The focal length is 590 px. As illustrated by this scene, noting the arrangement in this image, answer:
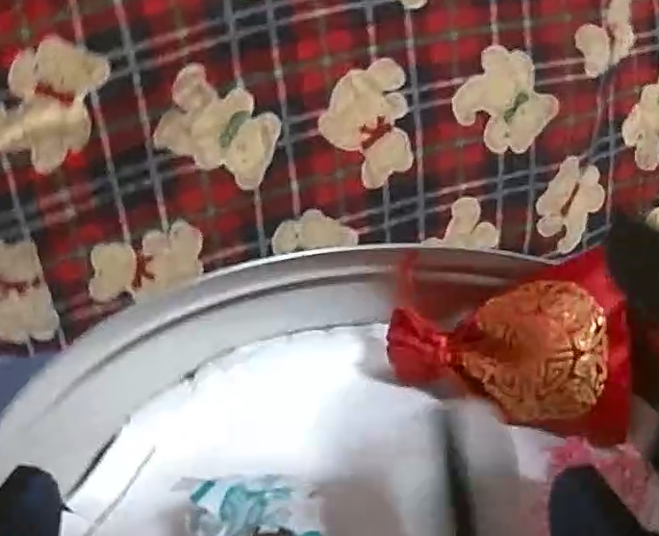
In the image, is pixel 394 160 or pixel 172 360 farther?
pixel 394 160

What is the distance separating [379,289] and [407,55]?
0.150 metres

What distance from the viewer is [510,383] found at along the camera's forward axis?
0.239 m

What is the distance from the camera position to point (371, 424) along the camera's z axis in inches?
9.97

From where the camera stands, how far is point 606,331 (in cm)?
22.6

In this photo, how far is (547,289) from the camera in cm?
24.0

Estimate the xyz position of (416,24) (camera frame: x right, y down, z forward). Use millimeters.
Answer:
(54, -150, 338)

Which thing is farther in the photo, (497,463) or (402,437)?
(402,437)

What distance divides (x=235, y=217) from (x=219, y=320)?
92 millimetres

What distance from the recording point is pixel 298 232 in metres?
0.375

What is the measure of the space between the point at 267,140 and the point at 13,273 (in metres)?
0.176

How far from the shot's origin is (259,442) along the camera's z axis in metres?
0.251

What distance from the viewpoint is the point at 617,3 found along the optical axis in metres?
0.353

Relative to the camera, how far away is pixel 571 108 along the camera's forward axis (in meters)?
0.378

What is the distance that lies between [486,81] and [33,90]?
0.903 feet

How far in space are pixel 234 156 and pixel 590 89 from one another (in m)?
0.250

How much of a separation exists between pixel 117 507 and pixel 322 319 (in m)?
0.144

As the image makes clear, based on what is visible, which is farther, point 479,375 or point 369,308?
point 369,308

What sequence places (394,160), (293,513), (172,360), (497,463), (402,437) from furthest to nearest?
(394,160) → (172,360) → (402,437) → (497,463) → (293,513)

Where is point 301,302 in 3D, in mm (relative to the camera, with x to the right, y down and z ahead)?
(-14, 18, 304)

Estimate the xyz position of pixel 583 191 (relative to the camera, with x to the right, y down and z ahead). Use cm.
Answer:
(19.0, -5.9, 41.1)

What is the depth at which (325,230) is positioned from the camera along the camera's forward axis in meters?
0.379

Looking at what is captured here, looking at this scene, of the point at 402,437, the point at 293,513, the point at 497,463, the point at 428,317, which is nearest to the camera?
the point at 293,513
